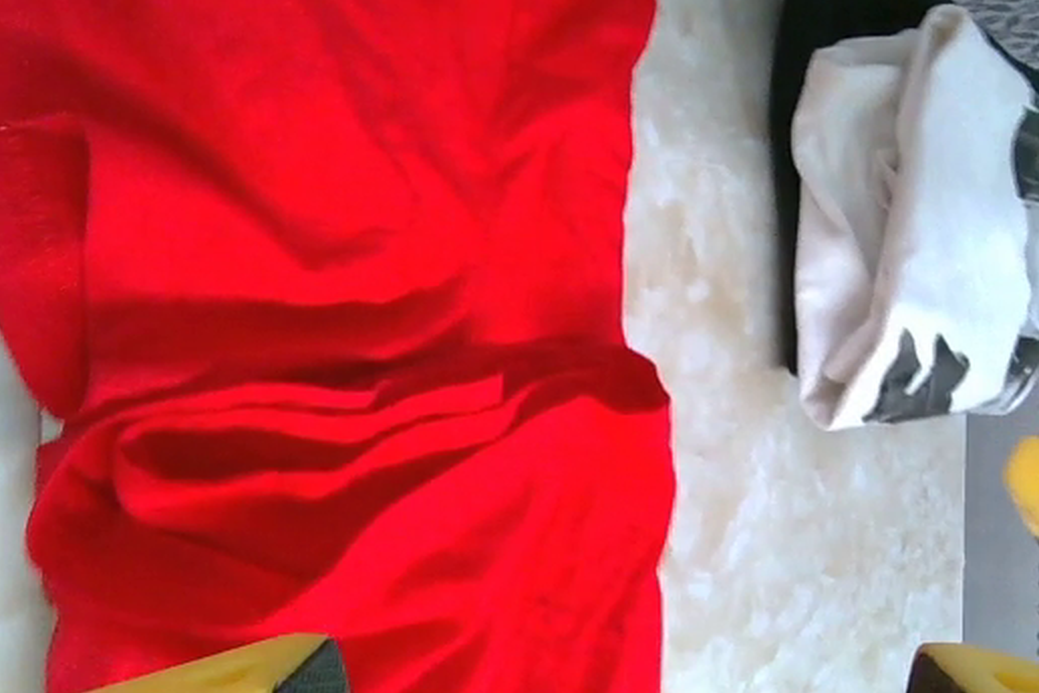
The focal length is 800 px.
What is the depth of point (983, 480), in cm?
68.5
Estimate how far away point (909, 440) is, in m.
0.574
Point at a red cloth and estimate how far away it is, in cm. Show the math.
Location: (313, 140)
Endpoints: (29, 381), (657, 381)
Span in the image = 657 − 29 = 628 px
Physical span ≈ 19.2 cm
Distance = focal length × physical span ÷ span in the image = 800 × 19.2 ÷ 628 = 24.5 cm
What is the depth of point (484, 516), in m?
0.255
